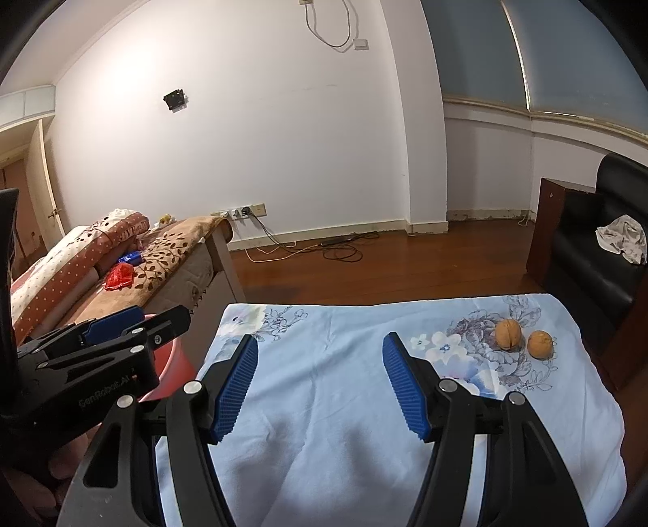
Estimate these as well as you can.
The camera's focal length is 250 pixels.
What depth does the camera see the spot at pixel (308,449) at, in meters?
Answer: 0.19 metres
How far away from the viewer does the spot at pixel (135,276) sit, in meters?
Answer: 0.54 metres
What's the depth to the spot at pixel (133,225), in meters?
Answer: 0.69 metres
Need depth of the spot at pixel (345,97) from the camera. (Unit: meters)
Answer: 1.27 metres
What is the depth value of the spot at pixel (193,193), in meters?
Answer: 1.62 metres
